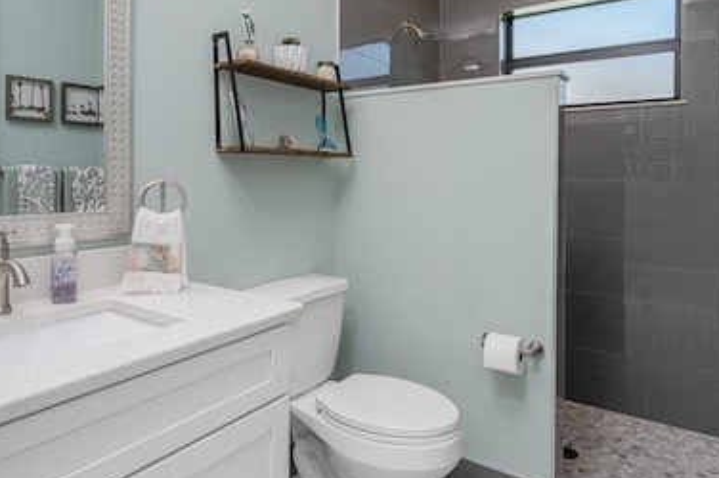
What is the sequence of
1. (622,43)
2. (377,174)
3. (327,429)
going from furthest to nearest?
(622,43) > (377,174) > (327,429)

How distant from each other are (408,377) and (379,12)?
64.7 inches

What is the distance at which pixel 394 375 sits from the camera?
2114 millimetres

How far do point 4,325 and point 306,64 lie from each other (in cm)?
135

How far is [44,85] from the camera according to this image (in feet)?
3.93

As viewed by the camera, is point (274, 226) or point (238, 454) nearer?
point (238, 454)

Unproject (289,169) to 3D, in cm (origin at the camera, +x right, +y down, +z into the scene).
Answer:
(-27, -28, 195)

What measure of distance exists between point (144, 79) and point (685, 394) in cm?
266

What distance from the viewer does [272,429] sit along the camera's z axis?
3.91ft

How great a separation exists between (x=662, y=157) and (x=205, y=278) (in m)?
2.14

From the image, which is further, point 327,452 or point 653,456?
point 653,456

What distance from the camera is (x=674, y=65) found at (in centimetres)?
243

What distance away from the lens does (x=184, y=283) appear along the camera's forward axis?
4.47 ft

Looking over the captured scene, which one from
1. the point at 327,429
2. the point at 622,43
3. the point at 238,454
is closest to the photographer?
the point at 238,454

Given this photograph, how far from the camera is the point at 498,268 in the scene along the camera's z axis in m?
1.83

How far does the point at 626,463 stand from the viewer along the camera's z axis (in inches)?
89.1

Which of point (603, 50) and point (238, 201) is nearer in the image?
point (238, 201)

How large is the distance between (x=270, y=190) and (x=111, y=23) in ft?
2.54

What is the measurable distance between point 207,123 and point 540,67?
6.52 feet

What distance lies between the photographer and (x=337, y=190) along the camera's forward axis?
7.14 ft

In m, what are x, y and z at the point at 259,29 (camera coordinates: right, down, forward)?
(-0.36, -0.75, 1.75)

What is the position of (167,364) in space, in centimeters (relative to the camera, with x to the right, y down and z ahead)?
(-34, 21, 92)

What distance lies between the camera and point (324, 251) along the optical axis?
7.04ft
